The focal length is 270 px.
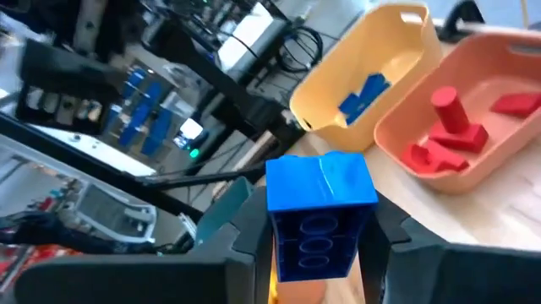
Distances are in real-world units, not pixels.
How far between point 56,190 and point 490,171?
4542 mm

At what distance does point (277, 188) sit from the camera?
80 millimetres

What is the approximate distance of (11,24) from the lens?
18.4 centimetres

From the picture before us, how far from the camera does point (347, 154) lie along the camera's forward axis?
8.6 cm

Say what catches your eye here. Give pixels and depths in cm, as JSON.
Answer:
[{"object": "pink bin", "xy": [457, 127], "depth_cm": 36.0}, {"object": "blue block", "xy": [321, 214], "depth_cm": 8.0}]

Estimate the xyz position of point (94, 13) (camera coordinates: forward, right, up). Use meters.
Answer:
(0.190, -0.127, 0.099)

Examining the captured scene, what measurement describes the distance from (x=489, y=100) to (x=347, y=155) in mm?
428

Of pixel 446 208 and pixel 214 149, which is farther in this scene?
pixel 214 149

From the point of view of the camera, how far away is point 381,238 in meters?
0.067

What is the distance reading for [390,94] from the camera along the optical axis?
45.7cm

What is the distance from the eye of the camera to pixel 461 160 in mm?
345

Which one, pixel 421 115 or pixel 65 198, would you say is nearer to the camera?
pixel 421 115

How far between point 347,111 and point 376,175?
0.184 metres

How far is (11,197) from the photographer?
3.593 meters

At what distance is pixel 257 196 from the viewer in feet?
0.311

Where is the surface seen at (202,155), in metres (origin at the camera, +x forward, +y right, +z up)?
(1.092, -0.286, -0.008)

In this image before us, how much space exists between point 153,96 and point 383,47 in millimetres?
4550

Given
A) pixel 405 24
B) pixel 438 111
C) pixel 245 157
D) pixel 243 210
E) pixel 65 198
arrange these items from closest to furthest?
pixel 243 210, pixel 438 111, pixel 405 24, pixel 245 157, pixel 65 198
